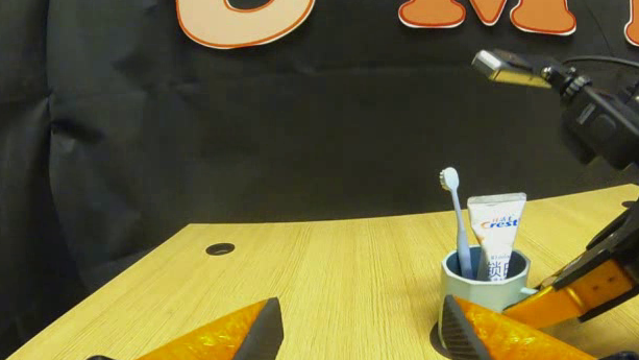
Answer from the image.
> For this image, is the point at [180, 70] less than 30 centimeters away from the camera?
no
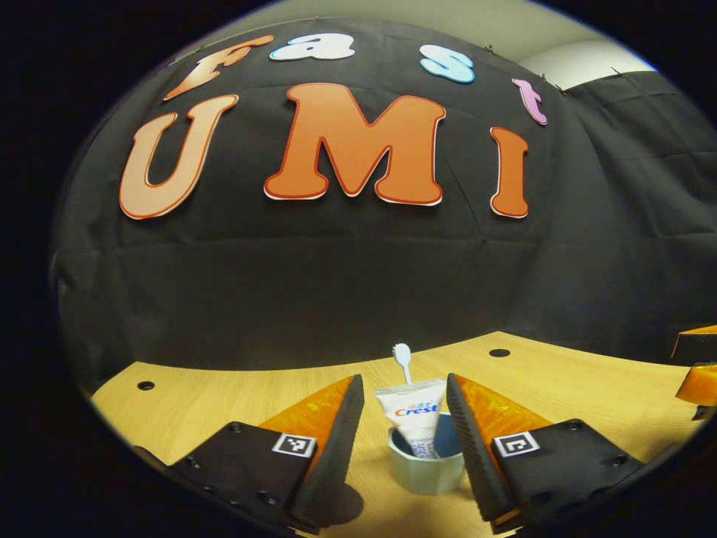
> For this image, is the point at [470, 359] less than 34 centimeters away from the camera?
no
